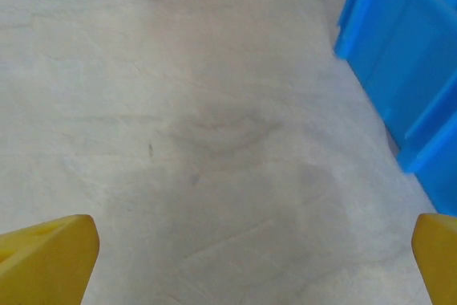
**Which horizontal and vertical shift centers the end effector on the container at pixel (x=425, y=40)? Use meters. Use a full sentence.**
The sideways and vertical offset from the gripper's axis to the container is 0.118m right and 0.023m up.

**What forward advance puts the fingertips level with the container? Use meters. Use a full sentence.**
Along the gripper's pointing direction, the container lies ahead of the fingertips by 0.146m.

